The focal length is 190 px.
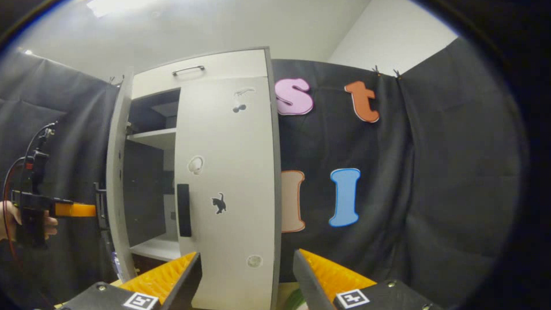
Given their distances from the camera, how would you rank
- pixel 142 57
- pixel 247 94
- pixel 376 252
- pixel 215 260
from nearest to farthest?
pixel 215 260, pixel 247 94, pixel 376 252, pixel 142 57

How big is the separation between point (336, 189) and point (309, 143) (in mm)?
286

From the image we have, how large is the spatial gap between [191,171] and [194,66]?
43.2 centimetres

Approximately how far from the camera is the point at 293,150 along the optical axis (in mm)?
887

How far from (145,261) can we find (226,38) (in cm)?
249.0

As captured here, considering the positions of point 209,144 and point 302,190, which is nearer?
point 209,144

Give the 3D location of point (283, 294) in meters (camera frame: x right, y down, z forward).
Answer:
(0.074, 0.767, 0.672)

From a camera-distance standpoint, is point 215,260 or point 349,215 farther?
point 349,215

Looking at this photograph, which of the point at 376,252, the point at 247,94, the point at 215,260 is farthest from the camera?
the point at 376,252

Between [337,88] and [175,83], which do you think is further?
[337,88]

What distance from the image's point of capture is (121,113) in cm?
45.1

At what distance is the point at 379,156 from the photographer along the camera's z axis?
0.911 m

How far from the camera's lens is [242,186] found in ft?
1.490

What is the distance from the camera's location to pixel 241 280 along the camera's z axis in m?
0.397

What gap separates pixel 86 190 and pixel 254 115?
1.024m

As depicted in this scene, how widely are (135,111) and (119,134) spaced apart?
5.71 inches

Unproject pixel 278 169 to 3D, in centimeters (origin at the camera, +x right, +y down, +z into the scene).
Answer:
(0.8, 4.1, 47.2)

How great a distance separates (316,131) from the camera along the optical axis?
35.61 inches

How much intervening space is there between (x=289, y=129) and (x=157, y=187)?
0.693m

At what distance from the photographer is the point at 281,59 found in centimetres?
97.7

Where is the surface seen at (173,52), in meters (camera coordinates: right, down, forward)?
(-1.193, -1.549, 1.763)

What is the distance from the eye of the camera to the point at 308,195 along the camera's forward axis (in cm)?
86.7

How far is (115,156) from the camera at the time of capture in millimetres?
420
